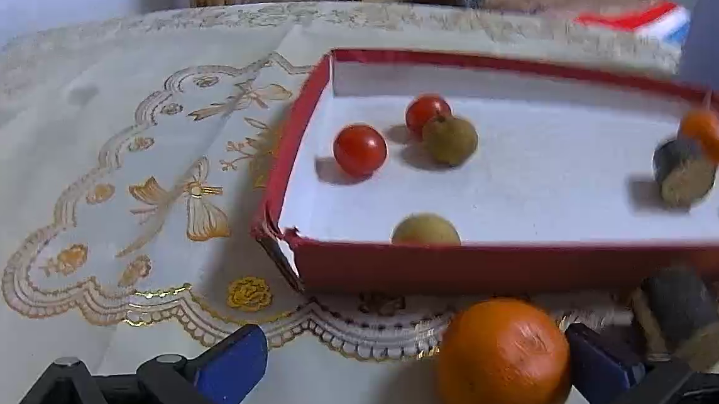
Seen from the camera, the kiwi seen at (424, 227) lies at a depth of 17.8 cm.
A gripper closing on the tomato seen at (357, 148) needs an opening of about 2.7 cm.
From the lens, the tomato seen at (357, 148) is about 23.4 cm away.
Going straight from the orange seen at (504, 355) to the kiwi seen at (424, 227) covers 7.3 cm.
